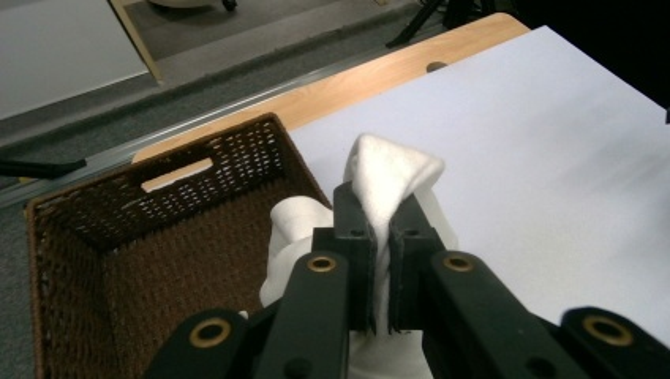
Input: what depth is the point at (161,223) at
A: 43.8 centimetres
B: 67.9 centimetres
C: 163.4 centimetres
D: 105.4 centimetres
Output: A
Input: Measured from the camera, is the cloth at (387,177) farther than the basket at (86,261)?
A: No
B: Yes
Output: A
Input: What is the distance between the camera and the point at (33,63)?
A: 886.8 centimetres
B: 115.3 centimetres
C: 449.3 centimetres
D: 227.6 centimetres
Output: B
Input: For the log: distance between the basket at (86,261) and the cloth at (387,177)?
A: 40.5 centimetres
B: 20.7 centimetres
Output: A
